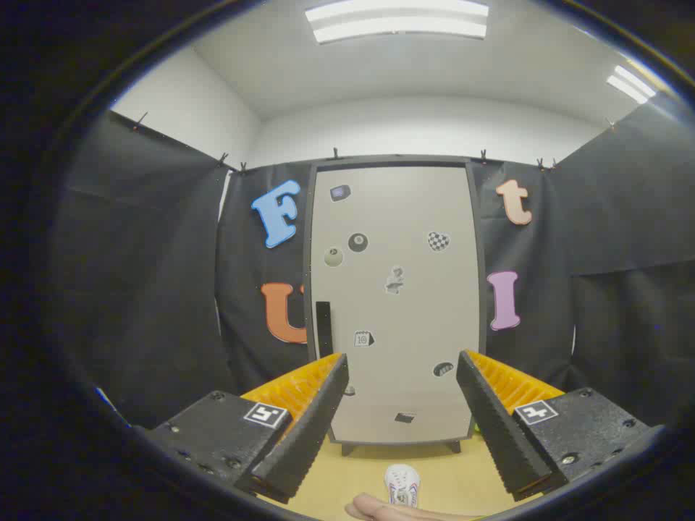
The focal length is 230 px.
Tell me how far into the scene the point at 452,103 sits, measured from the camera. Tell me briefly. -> 128.1cm.
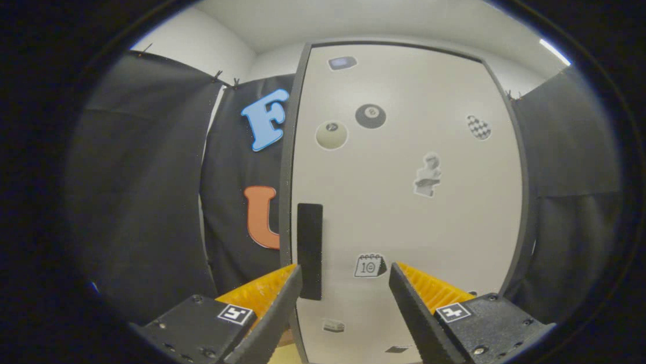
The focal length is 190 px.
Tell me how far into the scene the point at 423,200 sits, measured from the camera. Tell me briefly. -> 21.2cm.
